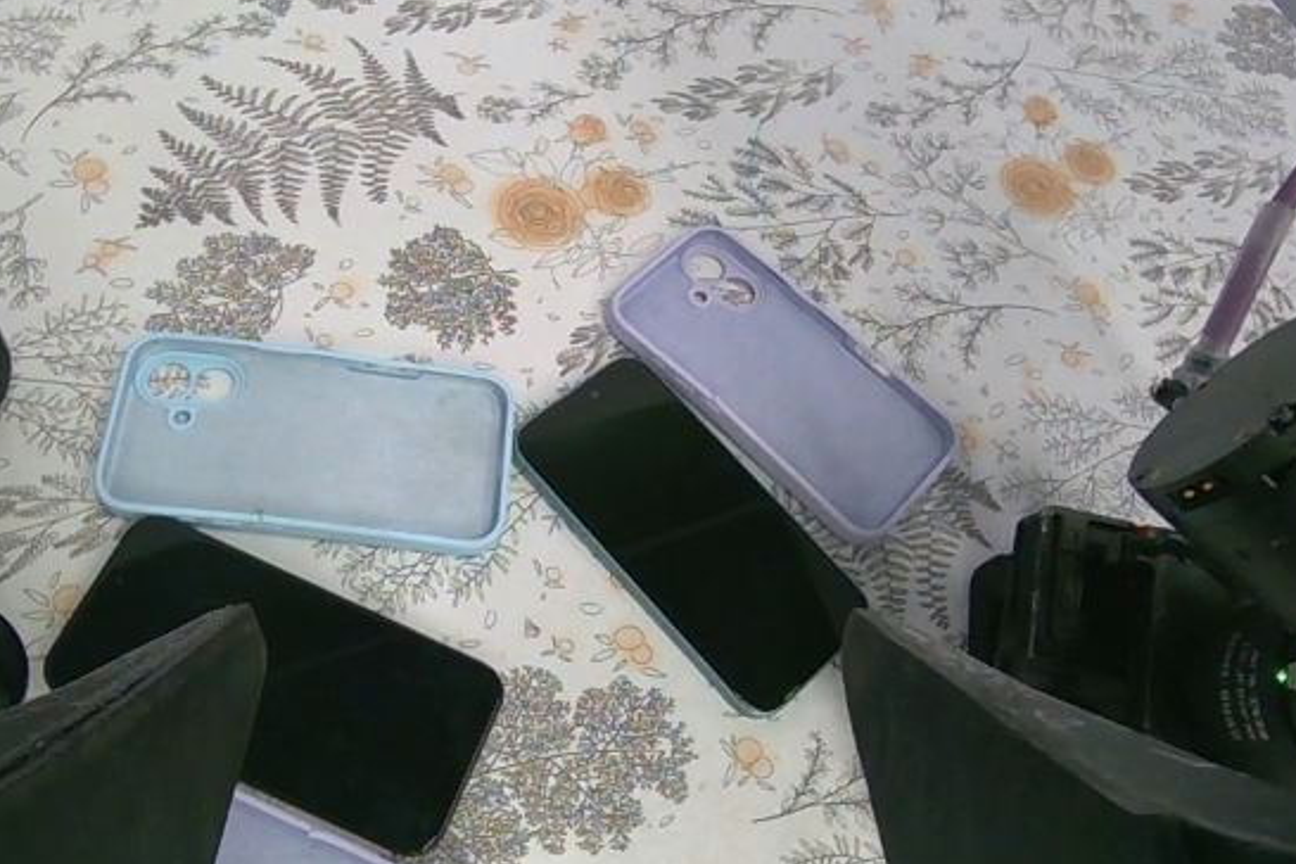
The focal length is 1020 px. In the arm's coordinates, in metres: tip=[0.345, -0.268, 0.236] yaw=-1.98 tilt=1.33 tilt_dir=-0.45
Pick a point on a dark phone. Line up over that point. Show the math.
Dark phone: pixel (689, 537)
Spot straight below the gripper: (436, 842)
Gap right in the picture: about 0.091 m
Gap up in the picture: about 0.116 m
Picture right, in the arm's axes = (cos(yaw), sin(yaw)) = (cos(-1.98), sin(-1.98)) = (-0.398, -0.917)
Picture up, in the arm's axes = (-sin(yaw), cos(yaw)) = (0.917, -0.398)
Move = gap right * picture right + gap up * picture up = 0.091 * (-0.398, -0.917) + 0.116 * (0.917, -0.398) = (0.070, -0.130) m
Target = tip + move = (0.345, -0.268) + (0.070, -0.130) = (0.415, -0.398) m
Length of the move = sqrt(0.070^2 + (-0.130)^2) = 0.148 m
Lined up already (within 0.02 m)? 0.148 >= 0.02, so no
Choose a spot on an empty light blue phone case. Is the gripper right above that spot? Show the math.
Empty light blue phone case: pixel (307, 442)
Spot straight below the gripper: (436, 842)
Gap right in the picture: about -0.058 m
Gap up in the picture: about 0.146 m
Picture right, in the arm's axes = (cos(yaw), sin(yaw)) = (cos(-1.98), sin(-1.98)) = (-0.398, -0.917)
Picture up, in the arm's axes = (-sin(yaw), cos(yaw)) = (0.917, -0.398)
Move = gap right * picture right + gap up * picture up = -0.058 * (-0.398, -0.917) + 0.146 * (0.917, -0.398) = (0.157, -0.005) m
Target = tip + move = (0.345, -0.268) + (0.157, -0.005) = (0.502, -0.273) m
Length of the move = sqrt(0.157^2 + (-0.005)^2) = 0.157 m
Lined up (within 0.02 m)? 0.157 >= 0.02, so no
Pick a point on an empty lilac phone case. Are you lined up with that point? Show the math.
Empty lilac phone case: pixel (779, 378)
Spot straight below the gripper: (436, 842)
Gap right in the picture: about 0.136 m
Gap up in the picture: about 0.195 m
Picture right, in the arm's axes = (cos(yaw), sin(yaw)) = (cos(-1.98), sin(-1.98)) = (-0.398, -0.917)
Picture up, in the arm's axes = (-sin(yaw), cos(yaw)) = (0.917, -0.398)
Move = gap right * picture right + gap up * picture up = 0.136 * (-0.398, -0.917) + 0.195 * (0.917, -0.398) = (0.125, -0.202) m
Target = tip + move = (0.345, -0.268) + (0.125, -0.202) = (0.470, -0.470) m
Length of the move = sqrt(0.125^2 + (-0.202)^2) = 0.238 m
Lined up (within 0.02 m)? 0.238 >= 0.02, so no
